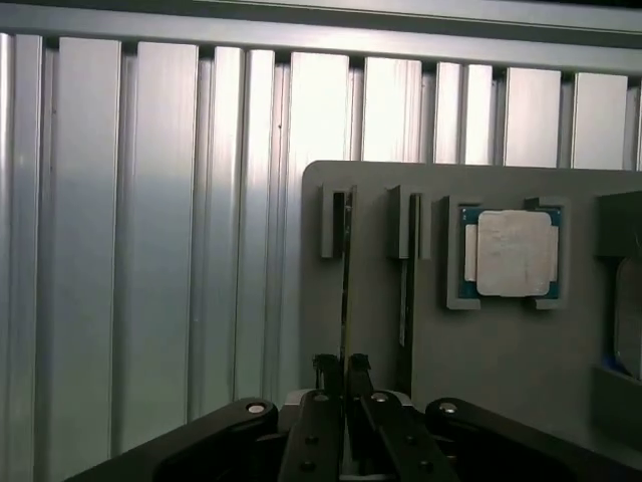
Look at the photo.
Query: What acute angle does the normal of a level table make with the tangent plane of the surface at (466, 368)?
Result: About 89°
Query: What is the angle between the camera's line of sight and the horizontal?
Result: About 86°
